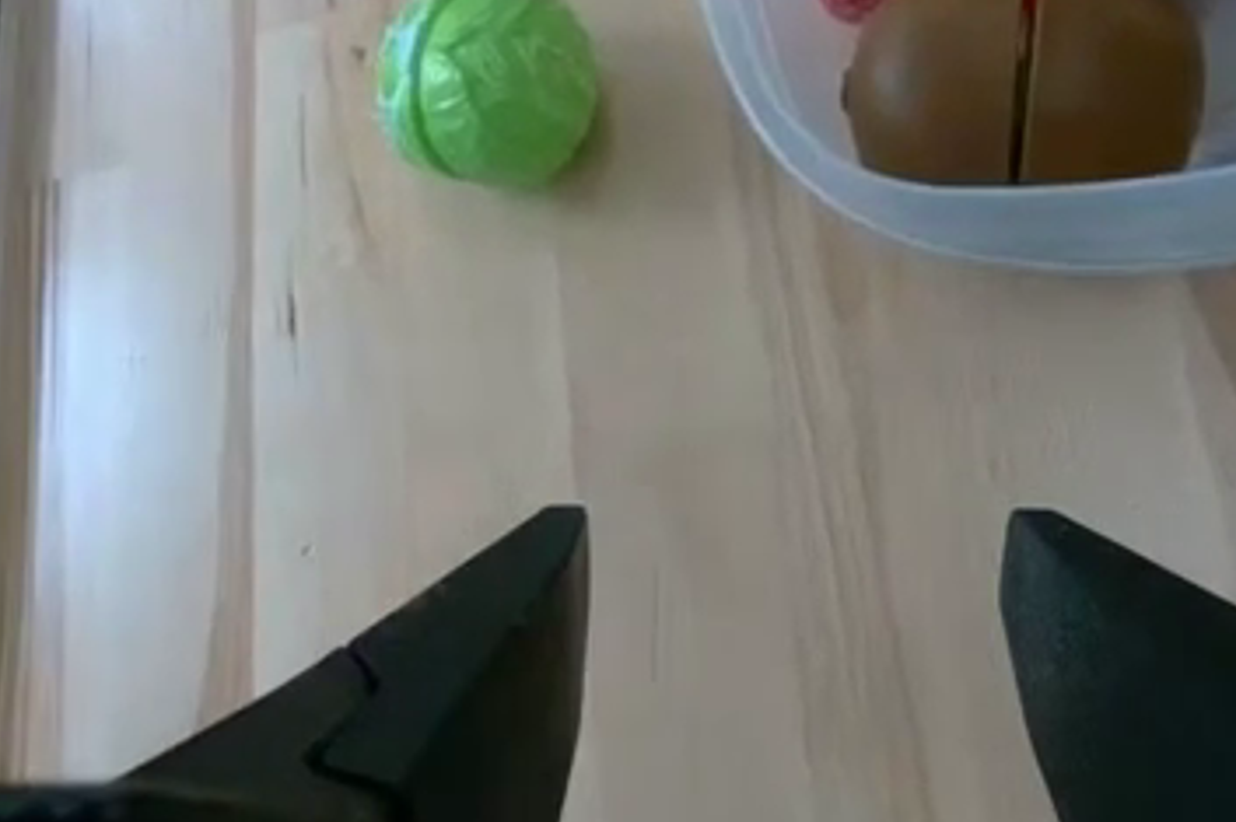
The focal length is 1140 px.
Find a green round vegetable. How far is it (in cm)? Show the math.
Position in the image: (491, 82)
Opposite edges: (380, 57), (597, 100)
Span in pixels = sqrt((597 - 380)^2 + (100 - 57)^2) = 221 px
Physical span: about 4.9 cm
Depth = focal length * physical span / span in pixels = 1140 * 4.9 / 221 = 25.3 cm
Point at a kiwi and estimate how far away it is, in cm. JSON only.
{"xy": [1024, 71], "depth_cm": 20.0}
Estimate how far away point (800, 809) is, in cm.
22.8
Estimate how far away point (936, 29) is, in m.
0.207
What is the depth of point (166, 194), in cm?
31.4
